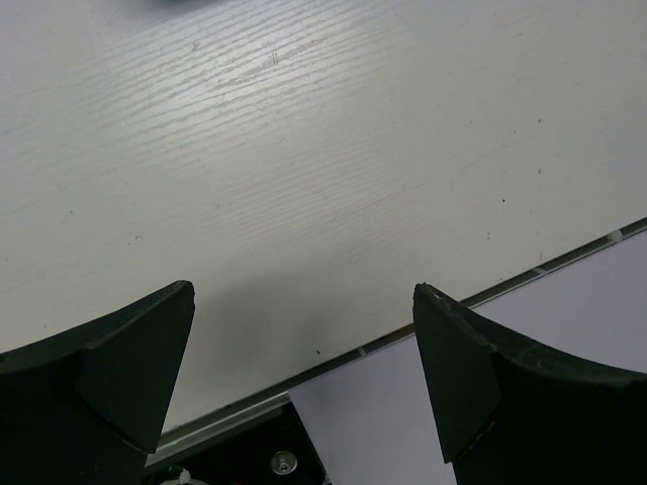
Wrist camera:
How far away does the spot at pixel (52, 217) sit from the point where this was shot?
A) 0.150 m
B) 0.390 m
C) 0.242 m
C) 0.242 m

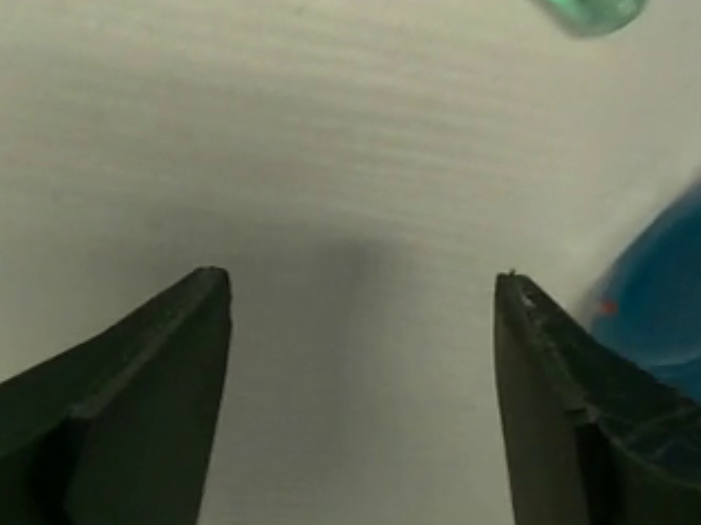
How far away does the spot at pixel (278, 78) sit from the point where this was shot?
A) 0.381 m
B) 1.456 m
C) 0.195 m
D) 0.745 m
C) 0.195 m

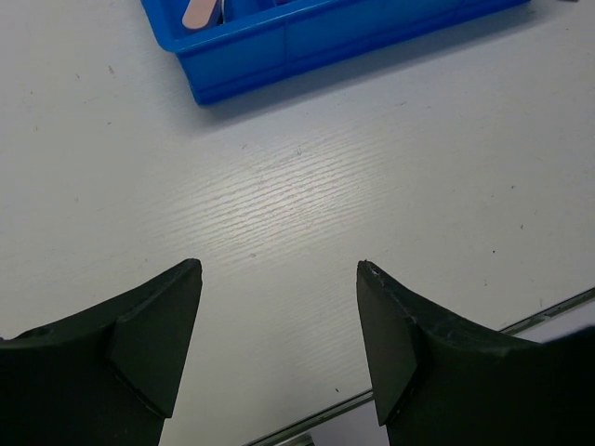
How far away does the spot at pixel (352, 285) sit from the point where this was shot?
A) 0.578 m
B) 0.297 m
B) 0.297 m

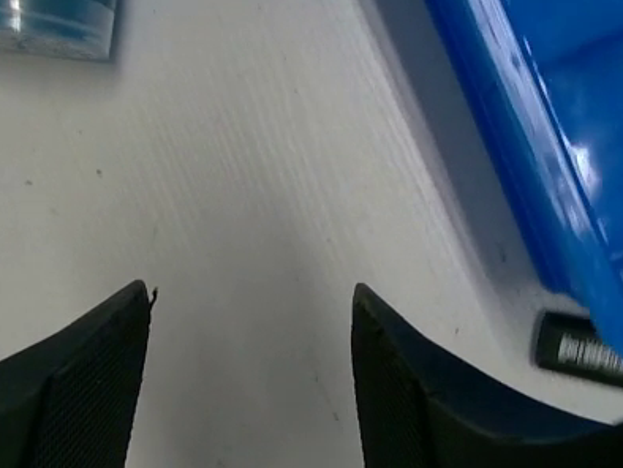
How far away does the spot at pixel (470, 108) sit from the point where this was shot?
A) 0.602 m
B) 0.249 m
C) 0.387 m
B) 0.249 m

